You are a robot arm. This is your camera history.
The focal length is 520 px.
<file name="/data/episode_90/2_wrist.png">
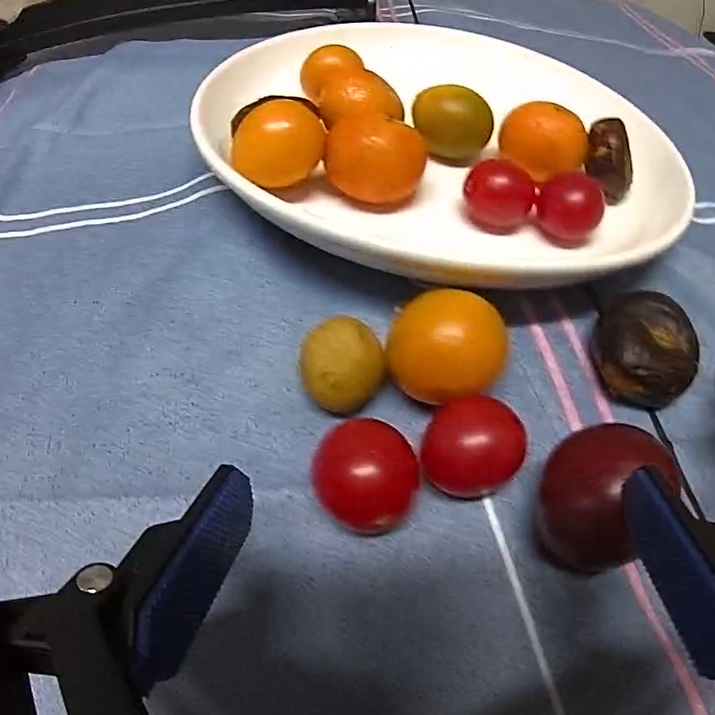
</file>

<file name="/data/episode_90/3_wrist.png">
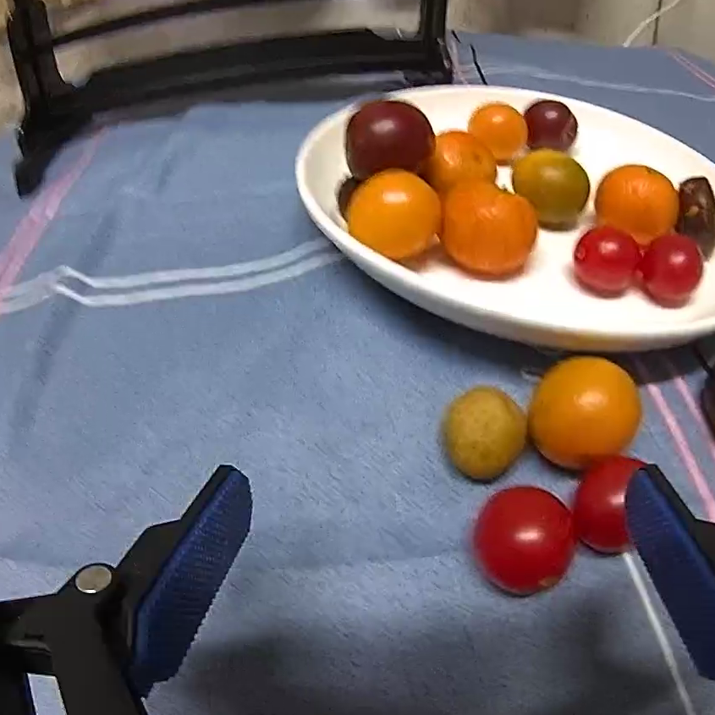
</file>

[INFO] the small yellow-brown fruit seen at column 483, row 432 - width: 3 centimeters.
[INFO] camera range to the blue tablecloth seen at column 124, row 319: 20 centimeters.
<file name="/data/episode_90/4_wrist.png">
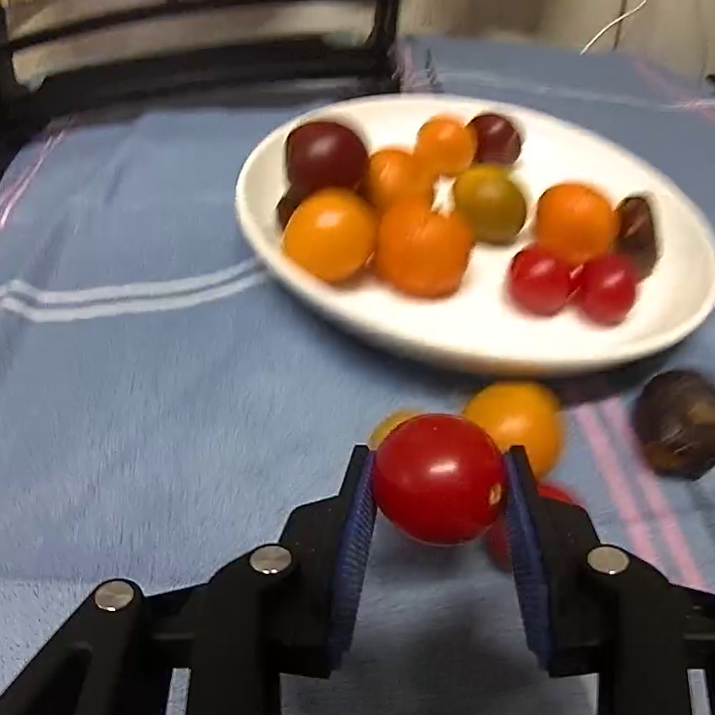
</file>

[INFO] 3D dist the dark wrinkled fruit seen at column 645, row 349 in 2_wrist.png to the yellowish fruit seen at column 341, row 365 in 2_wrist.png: 10 centimeters.
